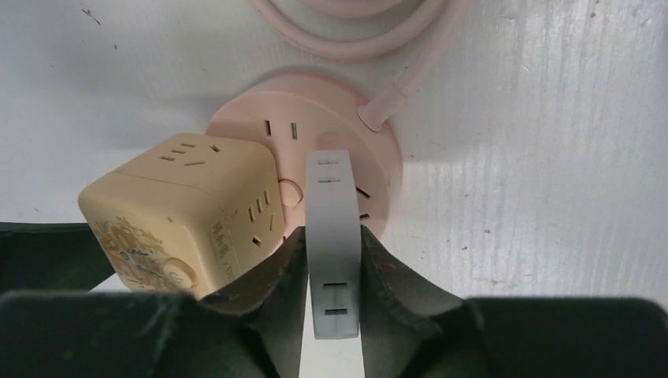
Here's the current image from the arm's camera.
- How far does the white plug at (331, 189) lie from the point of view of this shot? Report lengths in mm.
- Approx. 115mm
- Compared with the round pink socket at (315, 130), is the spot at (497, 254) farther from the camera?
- Yes
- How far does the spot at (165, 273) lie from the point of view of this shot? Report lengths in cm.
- Approx. 12.5cm
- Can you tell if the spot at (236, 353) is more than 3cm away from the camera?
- Yes
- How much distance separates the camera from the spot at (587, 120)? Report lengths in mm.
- Approx. 133mm
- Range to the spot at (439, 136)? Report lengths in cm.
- Approx. 15.6cm
